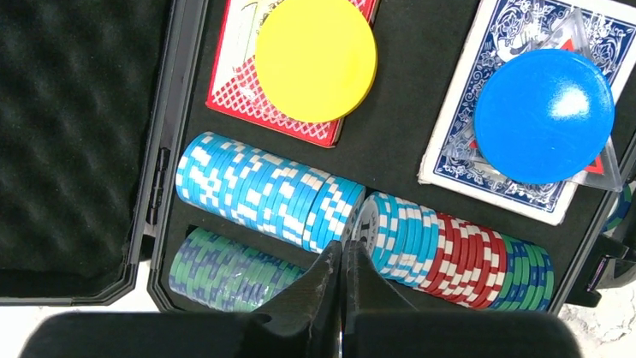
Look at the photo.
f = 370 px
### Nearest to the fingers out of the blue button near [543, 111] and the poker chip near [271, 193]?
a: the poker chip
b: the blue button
a

